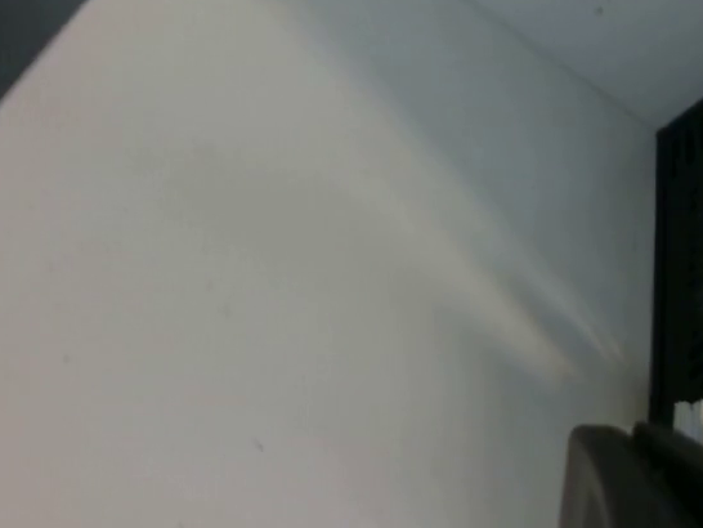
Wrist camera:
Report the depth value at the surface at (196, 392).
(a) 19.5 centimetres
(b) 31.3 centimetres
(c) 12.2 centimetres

b

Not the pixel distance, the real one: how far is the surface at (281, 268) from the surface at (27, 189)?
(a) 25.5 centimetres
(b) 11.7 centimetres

b

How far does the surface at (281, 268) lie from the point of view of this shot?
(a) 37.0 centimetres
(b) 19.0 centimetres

a

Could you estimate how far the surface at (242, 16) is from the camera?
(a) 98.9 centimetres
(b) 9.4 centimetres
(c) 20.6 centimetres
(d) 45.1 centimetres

d

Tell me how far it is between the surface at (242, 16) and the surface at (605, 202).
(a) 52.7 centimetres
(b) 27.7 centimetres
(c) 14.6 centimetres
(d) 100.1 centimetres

b

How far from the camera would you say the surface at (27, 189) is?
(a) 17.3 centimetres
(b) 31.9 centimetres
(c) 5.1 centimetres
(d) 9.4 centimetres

b

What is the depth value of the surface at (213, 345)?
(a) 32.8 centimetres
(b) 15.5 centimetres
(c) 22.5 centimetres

a

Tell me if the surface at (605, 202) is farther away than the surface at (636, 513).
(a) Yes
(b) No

a

